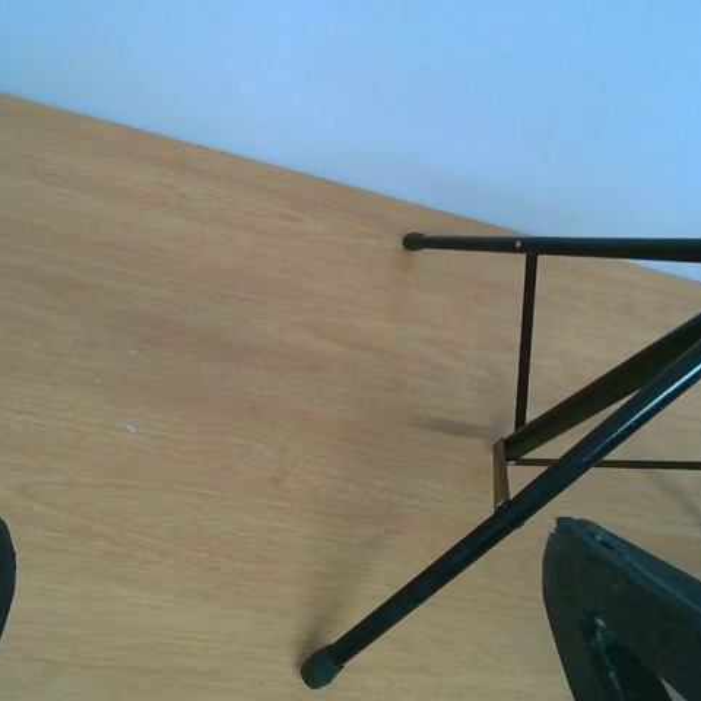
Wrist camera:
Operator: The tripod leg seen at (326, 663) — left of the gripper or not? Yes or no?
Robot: no
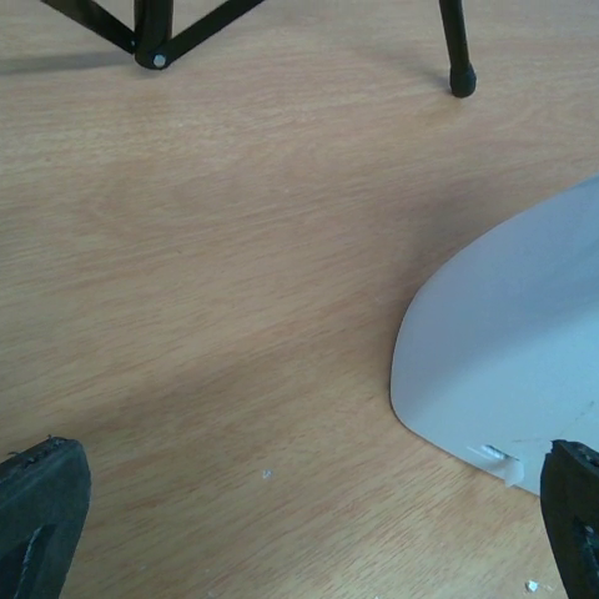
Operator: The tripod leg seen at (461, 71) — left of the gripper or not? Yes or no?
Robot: no
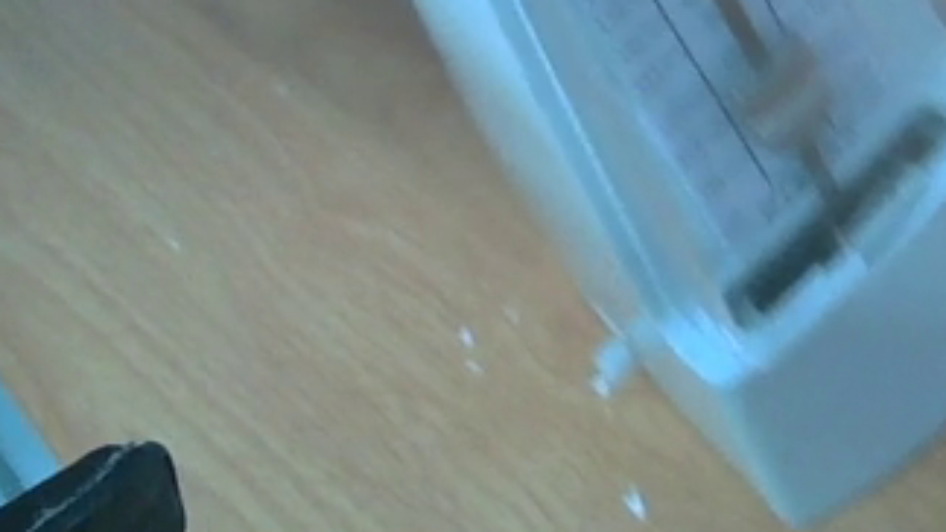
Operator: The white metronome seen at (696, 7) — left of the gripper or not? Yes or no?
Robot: no
